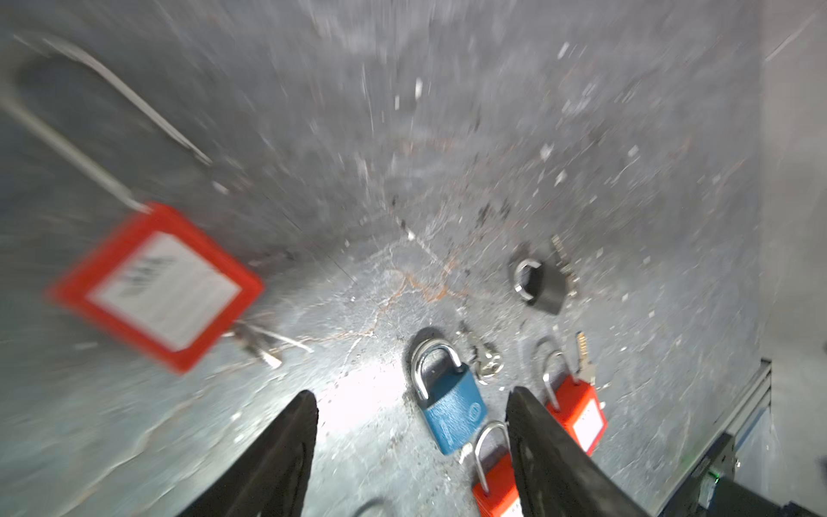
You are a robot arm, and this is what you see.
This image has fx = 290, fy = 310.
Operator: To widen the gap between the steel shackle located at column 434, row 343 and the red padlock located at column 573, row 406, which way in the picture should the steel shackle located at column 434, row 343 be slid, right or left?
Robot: left
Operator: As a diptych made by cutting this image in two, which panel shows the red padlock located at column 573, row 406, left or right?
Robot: right
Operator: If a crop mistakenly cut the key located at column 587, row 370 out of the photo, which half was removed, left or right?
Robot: right
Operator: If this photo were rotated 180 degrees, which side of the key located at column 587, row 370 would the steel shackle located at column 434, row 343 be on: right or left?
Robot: right
